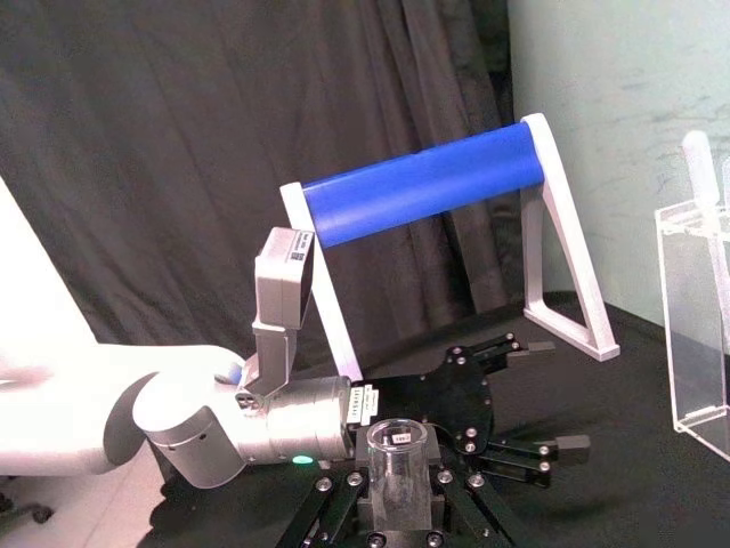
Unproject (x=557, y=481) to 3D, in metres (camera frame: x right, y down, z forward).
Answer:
(0.151, 0.161, 0.359)

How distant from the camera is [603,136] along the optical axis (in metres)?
0.926

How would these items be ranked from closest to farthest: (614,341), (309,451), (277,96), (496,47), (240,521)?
(309,451), (240,521), (614,341), (496,47), (277,96)

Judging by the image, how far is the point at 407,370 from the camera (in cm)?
60.0

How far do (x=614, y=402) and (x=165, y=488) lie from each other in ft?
1.575

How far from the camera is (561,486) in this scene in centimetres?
35.2

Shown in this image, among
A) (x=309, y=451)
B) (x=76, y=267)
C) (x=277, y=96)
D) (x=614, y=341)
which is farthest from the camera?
(x=76, y=267)

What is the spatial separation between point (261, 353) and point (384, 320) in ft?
2.732

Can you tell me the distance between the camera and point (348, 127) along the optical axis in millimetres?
1041

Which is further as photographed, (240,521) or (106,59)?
(106,59)

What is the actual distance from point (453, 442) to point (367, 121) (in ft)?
2.854

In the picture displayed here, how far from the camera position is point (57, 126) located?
3.671ft

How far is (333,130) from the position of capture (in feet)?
3.473

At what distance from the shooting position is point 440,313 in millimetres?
994

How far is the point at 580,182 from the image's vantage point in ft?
3.457

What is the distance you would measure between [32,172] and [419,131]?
1009 millimetres

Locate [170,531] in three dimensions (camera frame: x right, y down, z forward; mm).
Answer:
(-191, 240, 427)

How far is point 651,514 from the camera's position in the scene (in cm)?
30.9

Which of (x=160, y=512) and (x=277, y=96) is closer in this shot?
(x=160, y=512)

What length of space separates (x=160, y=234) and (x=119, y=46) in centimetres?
45.3

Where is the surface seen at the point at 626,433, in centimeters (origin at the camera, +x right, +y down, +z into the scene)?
(22.3, 13.2, 38.6)

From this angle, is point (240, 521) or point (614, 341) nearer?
point (240, 521)

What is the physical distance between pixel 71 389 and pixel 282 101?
87.4cm
